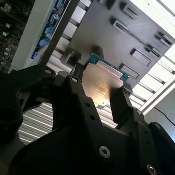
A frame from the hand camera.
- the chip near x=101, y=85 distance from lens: 136 mm
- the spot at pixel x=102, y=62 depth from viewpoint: 128 mm
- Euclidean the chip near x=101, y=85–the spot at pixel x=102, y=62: 22 mm
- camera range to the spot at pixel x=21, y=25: 320 mm
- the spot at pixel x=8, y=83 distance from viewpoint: 80 mm
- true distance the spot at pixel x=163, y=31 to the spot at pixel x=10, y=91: 365 mm
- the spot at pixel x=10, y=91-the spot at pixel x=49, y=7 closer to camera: The spot at pixel x=10, y=91
